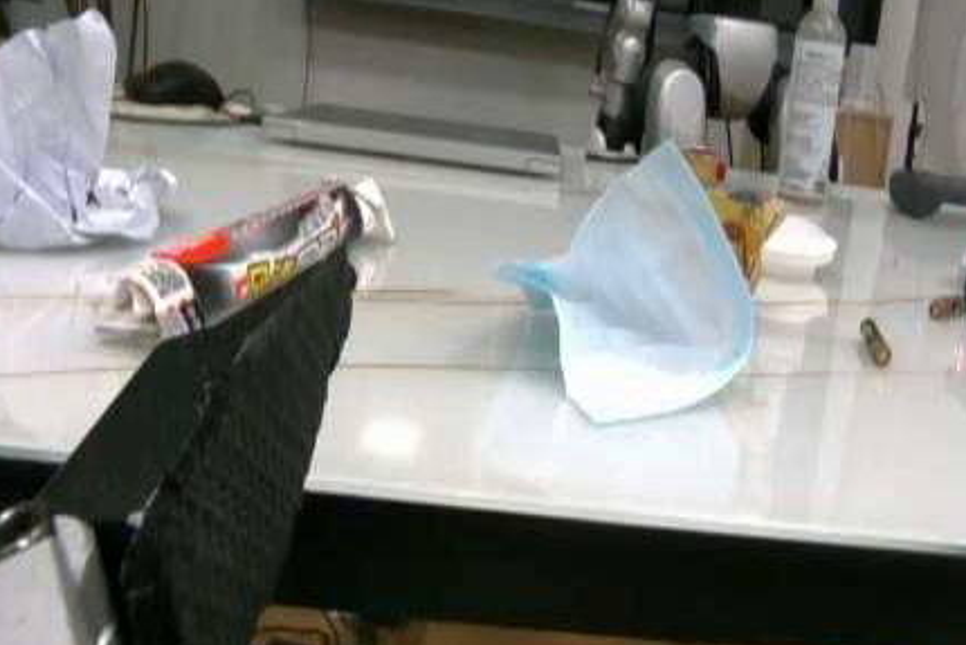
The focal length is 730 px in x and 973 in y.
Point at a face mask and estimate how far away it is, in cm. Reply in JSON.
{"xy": [650, 302], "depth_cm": 36.0}
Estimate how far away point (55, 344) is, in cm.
30.3
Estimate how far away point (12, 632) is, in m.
0.060
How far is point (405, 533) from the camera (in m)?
0.252
